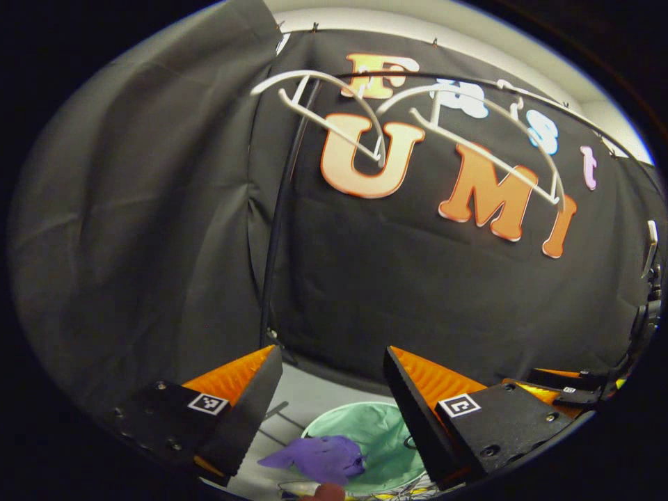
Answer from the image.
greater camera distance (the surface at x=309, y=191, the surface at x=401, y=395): surface at x=309, y=191
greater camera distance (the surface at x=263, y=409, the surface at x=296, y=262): surface at x=296, y=262
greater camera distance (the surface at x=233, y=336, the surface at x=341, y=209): surface at x=233, y=336
